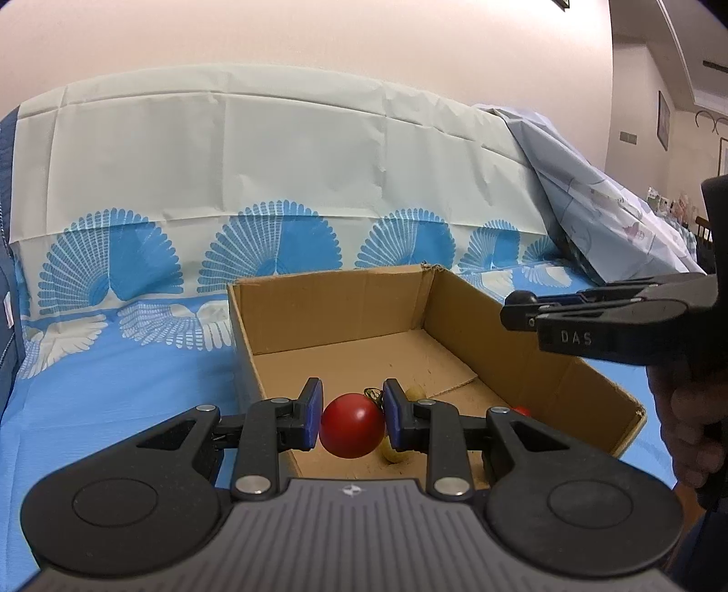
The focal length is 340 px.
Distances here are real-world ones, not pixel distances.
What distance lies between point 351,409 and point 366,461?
0.611 ft

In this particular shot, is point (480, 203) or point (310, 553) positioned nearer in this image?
point (310, 553)

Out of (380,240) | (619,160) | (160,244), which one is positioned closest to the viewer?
(160,244)

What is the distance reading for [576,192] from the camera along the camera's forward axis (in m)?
0.829

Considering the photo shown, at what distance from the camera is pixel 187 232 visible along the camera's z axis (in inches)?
19.62

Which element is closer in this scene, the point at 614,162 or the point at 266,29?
the point at 266,29

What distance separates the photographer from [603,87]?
4.044ft

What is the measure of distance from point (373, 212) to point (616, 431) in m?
0.574

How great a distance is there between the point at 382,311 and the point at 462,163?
1.669ft

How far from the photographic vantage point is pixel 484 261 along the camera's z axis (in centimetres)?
86.8

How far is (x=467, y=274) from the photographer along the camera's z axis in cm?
79.8

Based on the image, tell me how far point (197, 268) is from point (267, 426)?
1.649ft

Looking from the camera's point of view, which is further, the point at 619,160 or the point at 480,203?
the point at 619,160

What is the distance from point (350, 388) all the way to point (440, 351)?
0.148m

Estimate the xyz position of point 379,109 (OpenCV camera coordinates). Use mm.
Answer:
(50, -403, 616)

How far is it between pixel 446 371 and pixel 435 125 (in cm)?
57.4

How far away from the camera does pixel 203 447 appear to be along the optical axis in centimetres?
7.5

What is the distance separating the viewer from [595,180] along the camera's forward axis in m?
0.760

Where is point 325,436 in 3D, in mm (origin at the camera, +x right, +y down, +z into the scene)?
(-13, 57, 137)

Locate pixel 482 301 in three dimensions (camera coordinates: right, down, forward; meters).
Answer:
(0.158, -0.005, 0.400)

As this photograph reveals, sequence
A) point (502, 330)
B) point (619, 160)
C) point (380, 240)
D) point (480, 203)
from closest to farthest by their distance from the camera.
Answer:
point (502, 330), point (380, 240), point (480, 203), point (619, 160)

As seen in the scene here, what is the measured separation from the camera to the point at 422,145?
0.686 metres

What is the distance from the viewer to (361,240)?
2.207 ft
